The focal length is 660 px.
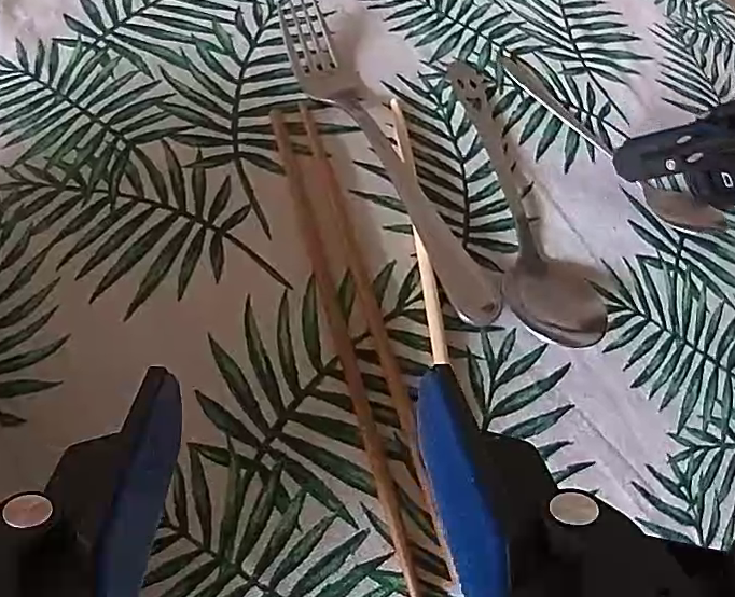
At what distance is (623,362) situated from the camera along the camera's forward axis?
0.259 m

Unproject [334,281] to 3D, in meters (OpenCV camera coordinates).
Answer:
(-0.012, -0.006, 0.250)

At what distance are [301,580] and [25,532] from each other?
0.139m

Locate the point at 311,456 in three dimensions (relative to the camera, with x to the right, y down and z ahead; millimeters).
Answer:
(-18, 53, 218)

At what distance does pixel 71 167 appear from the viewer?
0.249 meters

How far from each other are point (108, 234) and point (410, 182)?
125 millimetres

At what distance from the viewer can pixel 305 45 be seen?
305 mm

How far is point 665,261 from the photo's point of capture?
28.9 cm

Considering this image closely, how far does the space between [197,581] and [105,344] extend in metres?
0.088

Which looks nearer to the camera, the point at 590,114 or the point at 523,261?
the point at 523,261

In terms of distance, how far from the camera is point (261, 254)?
0.817 ft

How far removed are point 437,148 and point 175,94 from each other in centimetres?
12.0

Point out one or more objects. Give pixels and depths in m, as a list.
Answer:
- smiley-handled spoon (524, 230): 0.276 m
- single pale chopstick (432, 308): 0.250 m
- steel fork (427, 218): 0.267 m

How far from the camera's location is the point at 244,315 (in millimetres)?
236

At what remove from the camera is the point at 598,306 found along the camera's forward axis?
26.6 centimetres

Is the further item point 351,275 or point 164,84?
point 164,84

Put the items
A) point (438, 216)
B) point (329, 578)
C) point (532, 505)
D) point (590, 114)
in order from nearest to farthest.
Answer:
point (532, 505)
point (329, 578)
point (438, 216)
point (590, 114)

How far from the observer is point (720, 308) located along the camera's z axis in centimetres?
28.2
